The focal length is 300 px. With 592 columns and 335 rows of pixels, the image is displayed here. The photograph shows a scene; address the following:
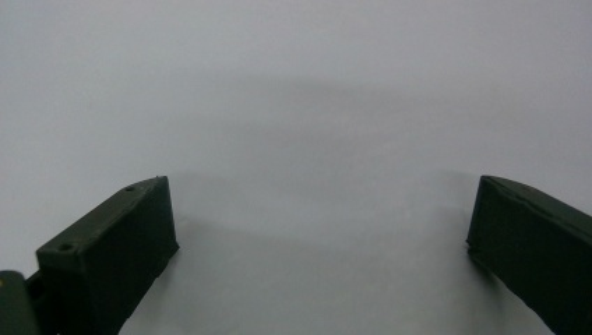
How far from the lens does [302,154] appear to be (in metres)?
0.127

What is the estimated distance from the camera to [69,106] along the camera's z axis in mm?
141

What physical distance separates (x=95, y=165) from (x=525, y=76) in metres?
0.197

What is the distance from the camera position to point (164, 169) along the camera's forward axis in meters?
0.128

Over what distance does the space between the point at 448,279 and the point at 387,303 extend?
0.024 m

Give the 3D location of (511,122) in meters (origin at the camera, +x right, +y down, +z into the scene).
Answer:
(0.093, -0.019, 0.130)

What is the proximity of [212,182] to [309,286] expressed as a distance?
56 millimetres

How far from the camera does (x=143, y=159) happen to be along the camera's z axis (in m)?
0.130

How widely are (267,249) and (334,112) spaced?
0.213ft

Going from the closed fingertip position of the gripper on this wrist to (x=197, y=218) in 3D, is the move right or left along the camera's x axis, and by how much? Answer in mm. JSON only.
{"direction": "left", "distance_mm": 47}

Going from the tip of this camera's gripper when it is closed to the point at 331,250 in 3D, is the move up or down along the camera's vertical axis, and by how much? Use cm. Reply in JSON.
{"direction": "down", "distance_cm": 2.4}

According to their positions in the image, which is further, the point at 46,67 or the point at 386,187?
the point at 46,67

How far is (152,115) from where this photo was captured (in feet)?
0.451

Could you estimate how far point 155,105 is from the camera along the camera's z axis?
0.457ft

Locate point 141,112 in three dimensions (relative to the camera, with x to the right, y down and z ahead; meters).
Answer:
(-0.070, -0.025, 0.138)

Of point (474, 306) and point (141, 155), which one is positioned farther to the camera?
point (141, 155)

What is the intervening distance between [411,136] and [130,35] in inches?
5.84

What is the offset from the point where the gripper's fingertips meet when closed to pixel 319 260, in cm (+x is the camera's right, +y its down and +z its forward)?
(0.0, 2.8, 0.0)

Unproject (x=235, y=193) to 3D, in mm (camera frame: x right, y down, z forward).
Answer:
(-24, 11, 122)

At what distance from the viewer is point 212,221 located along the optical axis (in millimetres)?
119

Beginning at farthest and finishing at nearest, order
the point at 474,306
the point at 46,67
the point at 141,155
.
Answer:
the point at 46,67 → the point at 141,155 → the point at 474,306

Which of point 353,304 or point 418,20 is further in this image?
point 418,20

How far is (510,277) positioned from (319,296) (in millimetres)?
58

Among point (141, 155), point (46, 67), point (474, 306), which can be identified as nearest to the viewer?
point (474, 306)

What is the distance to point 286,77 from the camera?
0.467ft

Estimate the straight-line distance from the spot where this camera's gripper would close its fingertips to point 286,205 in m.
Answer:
0.017

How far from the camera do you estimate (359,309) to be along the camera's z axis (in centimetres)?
10.6
